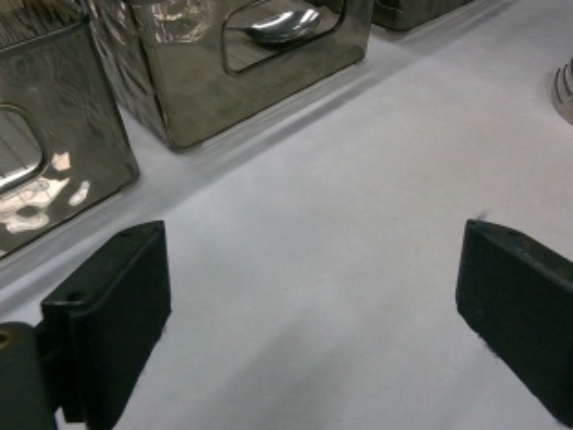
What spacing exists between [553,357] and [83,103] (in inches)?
6.34

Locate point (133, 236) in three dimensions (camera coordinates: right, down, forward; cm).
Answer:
(-3.5, 0.5, 9.0)

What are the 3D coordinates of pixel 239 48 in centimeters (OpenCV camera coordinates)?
(-3.2, -11.5, 27.4)

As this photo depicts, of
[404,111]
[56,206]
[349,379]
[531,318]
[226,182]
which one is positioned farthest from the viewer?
[404,111]

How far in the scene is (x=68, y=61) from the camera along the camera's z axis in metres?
0.137

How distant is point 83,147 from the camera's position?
0.159 m

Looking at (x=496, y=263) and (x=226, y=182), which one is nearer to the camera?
(x=496, y=263)

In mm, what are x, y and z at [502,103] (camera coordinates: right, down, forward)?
(127, -65, 234)

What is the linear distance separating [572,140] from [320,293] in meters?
0.166

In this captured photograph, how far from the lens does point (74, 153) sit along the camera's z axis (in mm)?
158

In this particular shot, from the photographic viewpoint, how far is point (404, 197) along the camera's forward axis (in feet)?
0.606

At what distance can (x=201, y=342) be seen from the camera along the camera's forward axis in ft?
0.456

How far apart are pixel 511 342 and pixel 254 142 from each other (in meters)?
0.162

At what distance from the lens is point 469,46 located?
28.1cm

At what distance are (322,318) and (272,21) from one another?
0.693ft

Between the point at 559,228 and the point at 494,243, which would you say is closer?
the point at 494,243

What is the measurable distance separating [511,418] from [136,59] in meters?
0.195

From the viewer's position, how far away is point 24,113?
13.5 centimetres

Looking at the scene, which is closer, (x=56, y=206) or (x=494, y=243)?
(x=494, y=243)

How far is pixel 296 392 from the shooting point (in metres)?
0.128

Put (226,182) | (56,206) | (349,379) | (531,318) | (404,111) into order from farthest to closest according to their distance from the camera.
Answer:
(404,111) → (226,182) → (56,206) → (349,379) → (531,318)

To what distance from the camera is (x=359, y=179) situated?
19.3 cm

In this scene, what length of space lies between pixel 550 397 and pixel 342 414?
70 mm
